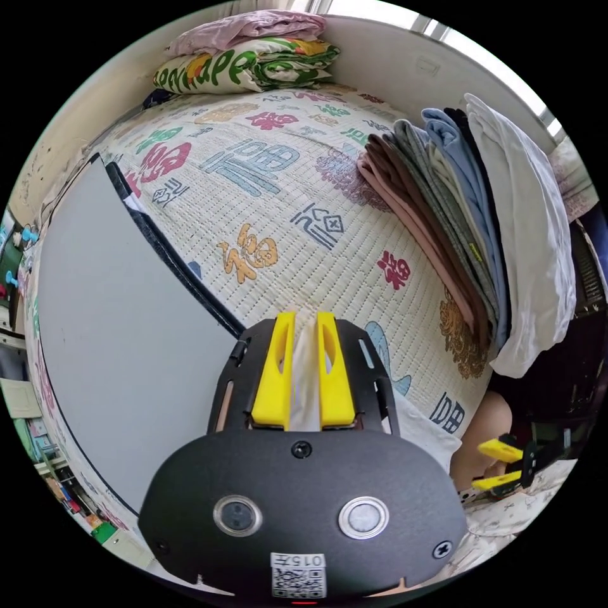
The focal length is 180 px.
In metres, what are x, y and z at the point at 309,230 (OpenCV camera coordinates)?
(0.007, -0.154, 0.327)

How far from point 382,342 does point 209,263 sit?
0.343m

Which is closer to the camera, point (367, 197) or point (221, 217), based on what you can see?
point (221, 217)

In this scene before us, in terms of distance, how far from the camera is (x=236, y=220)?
0.310 meters

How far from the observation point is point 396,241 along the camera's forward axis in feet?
1.147

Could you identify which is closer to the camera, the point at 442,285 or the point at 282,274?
the point at 282,274

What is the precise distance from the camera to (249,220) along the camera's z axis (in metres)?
0.314

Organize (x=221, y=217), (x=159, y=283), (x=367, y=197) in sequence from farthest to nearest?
(x=367, y=197)
(x=221, y=217)
(x=159, y=283)

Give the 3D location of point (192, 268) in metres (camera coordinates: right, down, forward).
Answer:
(-0.201, -0.075, 0.277)

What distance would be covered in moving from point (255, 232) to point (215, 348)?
0.218 m

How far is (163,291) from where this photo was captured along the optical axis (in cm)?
24.9

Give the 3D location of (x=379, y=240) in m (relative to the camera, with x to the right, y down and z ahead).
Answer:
(0.158, -0.149, 0.344)

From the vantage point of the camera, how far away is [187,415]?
22.0cm

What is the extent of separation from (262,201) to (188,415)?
0.424 m

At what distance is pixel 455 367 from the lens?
318 millimetres

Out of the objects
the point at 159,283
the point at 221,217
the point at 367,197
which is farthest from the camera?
the point at 367,197

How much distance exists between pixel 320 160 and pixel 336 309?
410 millimetres

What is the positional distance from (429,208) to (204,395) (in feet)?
1.863

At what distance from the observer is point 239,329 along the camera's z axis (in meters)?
0.263

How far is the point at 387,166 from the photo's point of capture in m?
0.302

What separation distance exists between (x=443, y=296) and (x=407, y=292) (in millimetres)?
112

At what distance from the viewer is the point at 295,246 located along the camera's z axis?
0.316m

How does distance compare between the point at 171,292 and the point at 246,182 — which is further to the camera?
the point at 246,182
